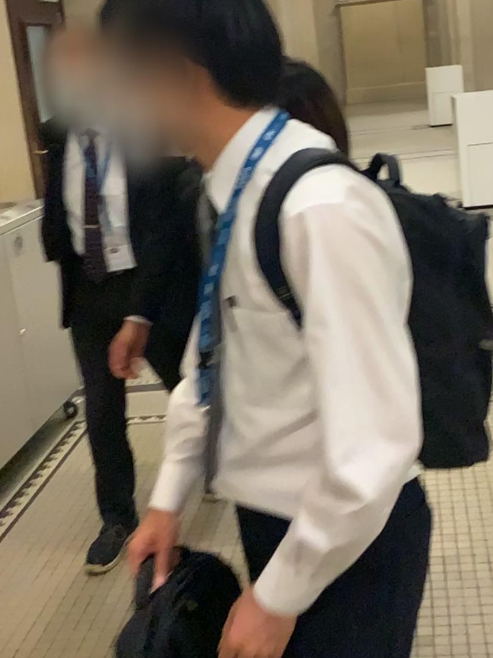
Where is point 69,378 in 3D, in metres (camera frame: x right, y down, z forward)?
(-0.78, 0.21, 4.47)

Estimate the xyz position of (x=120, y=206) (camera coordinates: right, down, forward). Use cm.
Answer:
(-39, -38, 309)

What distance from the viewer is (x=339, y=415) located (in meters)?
1.20

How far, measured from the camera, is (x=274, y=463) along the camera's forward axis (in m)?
1.41

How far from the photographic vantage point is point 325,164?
123cm

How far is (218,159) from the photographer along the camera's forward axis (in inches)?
53.5

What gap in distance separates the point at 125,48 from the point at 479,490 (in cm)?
250

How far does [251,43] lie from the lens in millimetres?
1274

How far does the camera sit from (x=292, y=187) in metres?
1.21

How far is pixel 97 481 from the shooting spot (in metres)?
3.45

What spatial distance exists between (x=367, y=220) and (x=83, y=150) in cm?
208

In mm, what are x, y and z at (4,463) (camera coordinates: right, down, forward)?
(-955, 522, 4067)

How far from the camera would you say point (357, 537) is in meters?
1.26

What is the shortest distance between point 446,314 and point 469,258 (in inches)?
3.3

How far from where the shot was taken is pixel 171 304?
321 centimetres

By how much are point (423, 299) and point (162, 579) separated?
602mm
